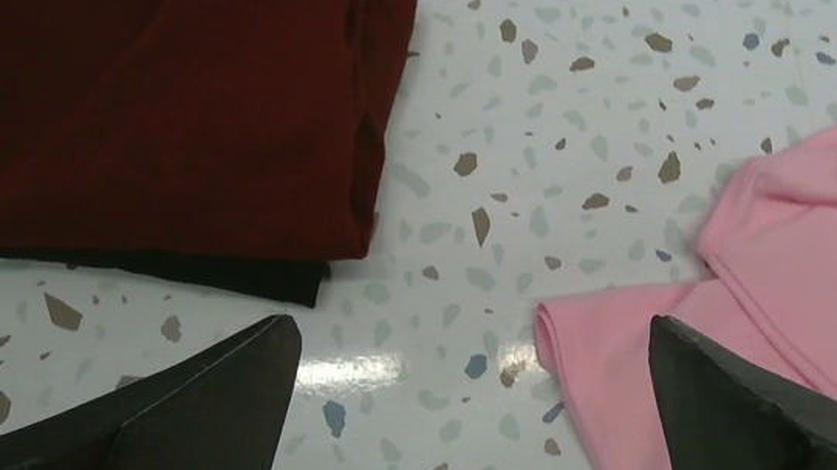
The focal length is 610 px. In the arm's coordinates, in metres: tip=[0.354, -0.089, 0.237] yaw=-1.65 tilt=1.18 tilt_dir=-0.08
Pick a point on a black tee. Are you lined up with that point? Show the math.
Black tee: pixel (201, 271)
Going straight down, the gripper lands at: (484, 396)
Error right in the image ≈ -0.170 m
Error up in the image ≈ 0.070 m
Image right, in the arm's axes = (cos(yaw), sin(yaw)) = (cos(-1.65), sin(-1.65)) = (-0.079, -0.997)
Image up, in the arm's axes = (-sin(yaw), cos(yaw)) = (0.997, -0.079)
Move = error right × image right + error up × image up = -0.170 × (-0.079, -0.997) + 0.070 × (0.997, -0.079) = (0.083, 0.164) m
Goal = tip + move = (0.354, -0.089) + (0.083, 0.164) = (0.437, 0.075) m
Length of the move = √(0.083² + 0.164²) = 0.184 m
Lined up (within 0.02 m)? 0.184 ≥ 0.02, so no
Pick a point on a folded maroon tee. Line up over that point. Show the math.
Folded maroon tee: pixel (186, 85)
Going straight down, the gripper lands at: (484, 396)
Error right in the image ≈ -0.178 m
Error up in the image ≈ 0.172 m
Image right, in the arm's axes = (cos(yaw), sin(yaw)) = (cos(-1.65), sin(-1.65)) = (-0.079, -0.997)
Image up, in the arm's axes = (-sin(yaw), cos(yaw)) = (0.997, -0.079)
Move = error right × image right + error up × image up = -0.178 × (-0.079, -0.997) + 0.172 × (0.997, -0.079) = (0.186, 0.164) m
Goal = tip + move = (0.354, -0.089) + (0.186, 0.164) = (0.540, 0.075) m
Length of the move = √(0.186² + 0.164²) = 0.248 m
Lined up already (within 0.02 m)? 0.248 ≥ 0.02, so no
